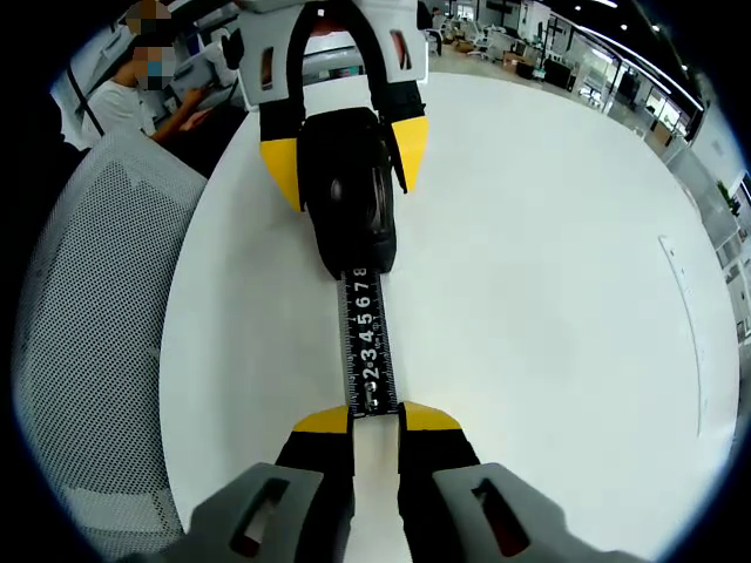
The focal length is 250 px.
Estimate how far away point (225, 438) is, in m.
0.12
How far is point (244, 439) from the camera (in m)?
0.12
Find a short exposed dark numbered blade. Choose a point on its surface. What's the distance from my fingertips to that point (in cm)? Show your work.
Where the fingertips would meet: at (386, 403), depth ≈ 12.5 cm
Short exposed dark numbered blade: at (369, 370), depth ≈ 12.2 cm
Ahead = object depth − fingertip depth = 12.2 − 12.5 = -0.3 cm
Right of the fingertips ≈ -0.9 cm
Down from the fingertips ≈ -2.1 cm
Straight-line distance = √(ahead² + right² + down²) = √((-0.3)² + (-0.9)² + (-2.1)²) = 2.3 cm
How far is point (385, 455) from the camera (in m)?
0.11
